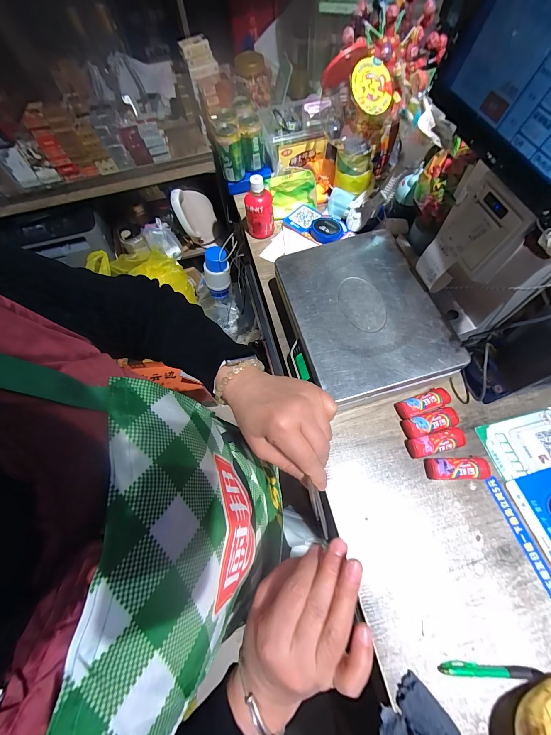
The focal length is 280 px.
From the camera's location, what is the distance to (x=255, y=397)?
0.925 ft

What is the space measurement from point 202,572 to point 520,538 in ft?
1.729

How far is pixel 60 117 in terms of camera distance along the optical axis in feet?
2.621

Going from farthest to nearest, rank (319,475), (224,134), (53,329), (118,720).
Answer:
(224,134) > (319,475) > (53,329) > (118,720)

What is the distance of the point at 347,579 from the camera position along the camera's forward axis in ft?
0.718

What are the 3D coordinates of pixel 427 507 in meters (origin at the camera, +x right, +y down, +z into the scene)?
(0.258, 0.238, 0.482)

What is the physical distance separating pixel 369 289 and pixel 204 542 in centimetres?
50.8

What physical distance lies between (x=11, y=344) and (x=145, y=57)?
1.476 metres

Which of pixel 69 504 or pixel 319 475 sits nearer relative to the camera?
pixel 69 504

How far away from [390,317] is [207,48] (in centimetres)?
102.1

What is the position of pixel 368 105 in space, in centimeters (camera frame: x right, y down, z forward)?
(19.3, -54.5, 59.0)

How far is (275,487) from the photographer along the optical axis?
1.657 ft

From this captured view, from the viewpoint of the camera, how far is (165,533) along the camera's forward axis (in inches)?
7.32

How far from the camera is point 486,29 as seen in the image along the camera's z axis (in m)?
0.356

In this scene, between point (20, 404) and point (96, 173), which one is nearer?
point (20, 404)

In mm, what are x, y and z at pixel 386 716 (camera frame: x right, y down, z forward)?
(151, 473, 384)

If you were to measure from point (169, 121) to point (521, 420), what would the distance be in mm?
1422

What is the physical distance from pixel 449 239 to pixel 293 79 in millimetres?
997

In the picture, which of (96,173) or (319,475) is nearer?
(319,475)

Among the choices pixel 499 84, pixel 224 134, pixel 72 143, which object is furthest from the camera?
pixel 72 143

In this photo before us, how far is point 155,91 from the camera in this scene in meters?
1.030

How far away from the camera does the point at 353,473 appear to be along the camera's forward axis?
508mm

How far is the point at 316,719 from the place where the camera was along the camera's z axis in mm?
1089
